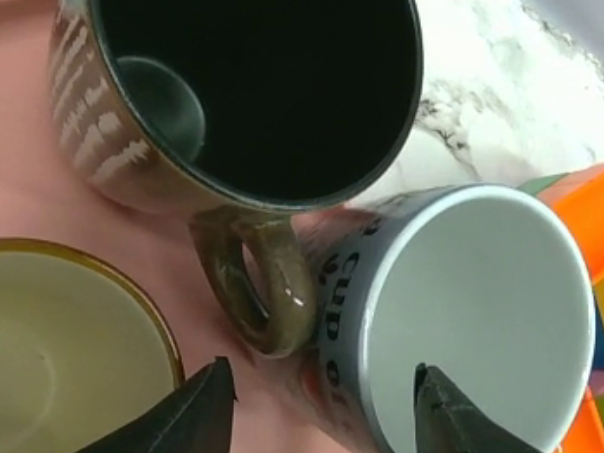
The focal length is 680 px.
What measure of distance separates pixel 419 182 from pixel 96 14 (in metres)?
0.167

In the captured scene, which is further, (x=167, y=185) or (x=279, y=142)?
(x=279, y=142)

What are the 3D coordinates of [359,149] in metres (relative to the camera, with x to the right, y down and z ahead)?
(0.012, -0.016, 0.143)

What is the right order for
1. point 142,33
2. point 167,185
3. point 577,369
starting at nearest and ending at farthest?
point 167,185 → point 577,369 → point 142,33

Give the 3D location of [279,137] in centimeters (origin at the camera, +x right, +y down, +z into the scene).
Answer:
(-0.5, -2.1, 16.9)

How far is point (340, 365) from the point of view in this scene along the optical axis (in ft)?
0.415

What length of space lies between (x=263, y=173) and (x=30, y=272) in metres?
0.059

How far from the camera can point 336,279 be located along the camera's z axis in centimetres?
13.6

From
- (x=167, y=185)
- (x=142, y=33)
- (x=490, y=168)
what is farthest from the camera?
(x=490, y=168)

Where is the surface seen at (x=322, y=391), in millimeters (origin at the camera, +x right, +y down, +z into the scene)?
(4, 33, 133)

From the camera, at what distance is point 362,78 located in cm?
14.9

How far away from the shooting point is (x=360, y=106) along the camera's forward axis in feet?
0.488

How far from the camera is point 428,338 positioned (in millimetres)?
160

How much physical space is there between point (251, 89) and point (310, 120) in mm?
26

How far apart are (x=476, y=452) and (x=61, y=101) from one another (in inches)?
4.02

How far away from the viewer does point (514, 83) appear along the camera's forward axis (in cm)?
28.8

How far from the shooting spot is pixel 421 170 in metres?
0.257

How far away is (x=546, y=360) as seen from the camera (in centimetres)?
15.3

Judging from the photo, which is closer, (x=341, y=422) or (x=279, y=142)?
(x=341, y=422)

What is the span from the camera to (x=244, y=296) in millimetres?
140

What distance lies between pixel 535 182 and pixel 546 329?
12.9cm

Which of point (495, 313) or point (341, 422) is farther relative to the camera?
point (495, 313)

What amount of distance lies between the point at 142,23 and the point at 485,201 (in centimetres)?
9.4
